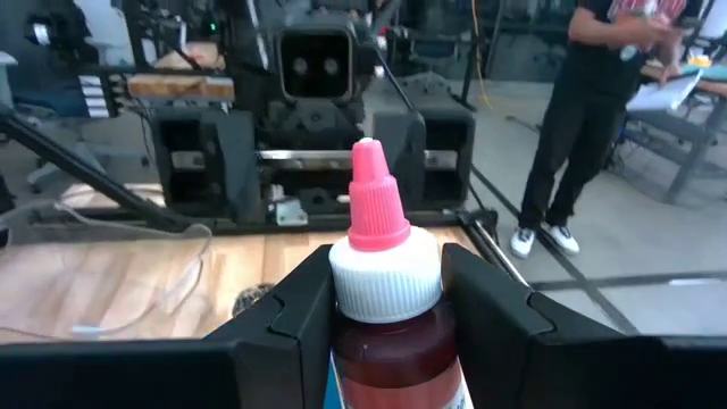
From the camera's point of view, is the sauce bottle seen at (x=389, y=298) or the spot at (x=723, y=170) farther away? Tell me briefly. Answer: I'd go with the spot at (x=723, y=170).
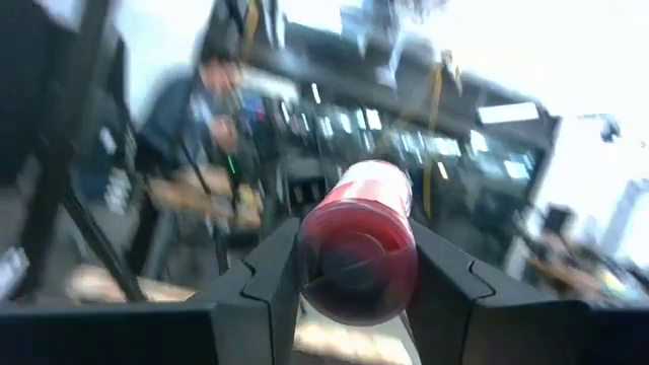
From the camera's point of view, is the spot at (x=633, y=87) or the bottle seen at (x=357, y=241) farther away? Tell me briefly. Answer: I'd go with the spot at (x=633, y=87).
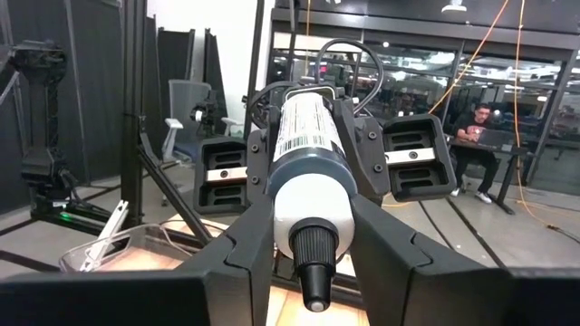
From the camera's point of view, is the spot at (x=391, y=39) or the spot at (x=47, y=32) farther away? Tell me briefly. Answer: I'd go with the spot at (x=391, y=39).
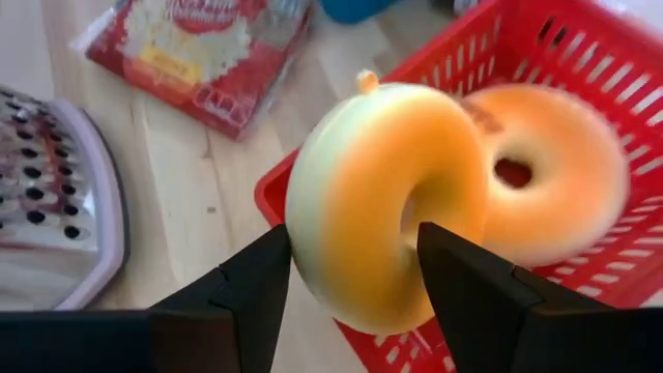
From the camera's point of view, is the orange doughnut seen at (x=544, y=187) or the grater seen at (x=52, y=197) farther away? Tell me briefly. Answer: I'd go with the grater.
